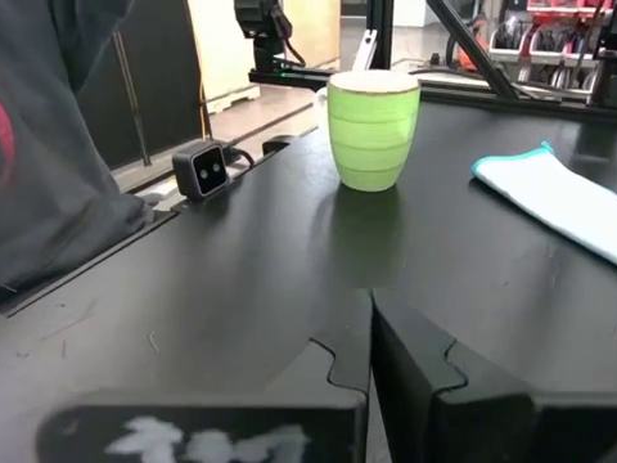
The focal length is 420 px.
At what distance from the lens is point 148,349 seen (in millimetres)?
270

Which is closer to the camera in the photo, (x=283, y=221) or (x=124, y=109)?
(x=283, y=221)

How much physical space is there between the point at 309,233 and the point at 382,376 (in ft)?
0.952

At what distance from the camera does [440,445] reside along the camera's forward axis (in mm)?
54

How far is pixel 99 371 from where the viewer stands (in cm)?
25.8

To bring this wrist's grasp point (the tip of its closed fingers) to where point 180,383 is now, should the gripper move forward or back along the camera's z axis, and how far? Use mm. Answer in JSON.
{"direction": "forward", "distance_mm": 137}

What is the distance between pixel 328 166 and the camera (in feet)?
1.612

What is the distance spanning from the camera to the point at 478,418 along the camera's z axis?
4.2cm

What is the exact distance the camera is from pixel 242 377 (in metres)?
0.247

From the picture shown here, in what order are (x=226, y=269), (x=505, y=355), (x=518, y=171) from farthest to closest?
(x=518, y=171) → (x=226, y=269) → (x=505, y=355)

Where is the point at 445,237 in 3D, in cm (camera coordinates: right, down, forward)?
(11.9, 0.5, 35.7)

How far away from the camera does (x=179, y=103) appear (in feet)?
8.914

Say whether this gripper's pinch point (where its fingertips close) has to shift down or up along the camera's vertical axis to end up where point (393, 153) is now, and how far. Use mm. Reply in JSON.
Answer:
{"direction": "up", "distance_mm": 95}

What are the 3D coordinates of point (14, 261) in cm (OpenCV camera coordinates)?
(-24.8, 2.6, 36.0)

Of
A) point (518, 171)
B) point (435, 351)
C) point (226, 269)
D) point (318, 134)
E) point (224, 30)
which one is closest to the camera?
point (435, 351)

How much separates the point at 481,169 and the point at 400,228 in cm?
13.0

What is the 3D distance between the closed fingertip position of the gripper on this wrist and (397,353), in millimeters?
37

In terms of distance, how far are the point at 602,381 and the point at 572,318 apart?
0.051 meters

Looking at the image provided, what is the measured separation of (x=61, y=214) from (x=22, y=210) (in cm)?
3.3

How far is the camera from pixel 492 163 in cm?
42.9

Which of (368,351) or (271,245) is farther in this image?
(271,245)

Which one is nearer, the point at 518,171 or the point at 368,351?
the point at 368,351

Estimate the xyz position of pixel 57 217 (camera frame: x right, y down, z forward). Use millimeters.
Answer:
(-234, -13, 396)

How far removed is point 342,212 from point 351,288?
4.36 inches

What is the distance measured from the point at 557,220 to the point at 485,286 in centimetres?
11.2

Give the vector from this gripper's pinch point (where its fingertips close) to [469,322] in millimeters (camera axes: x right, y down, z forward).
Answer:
(92, 41, 163)

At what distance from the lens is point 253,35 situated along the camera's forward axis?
836 millimetres
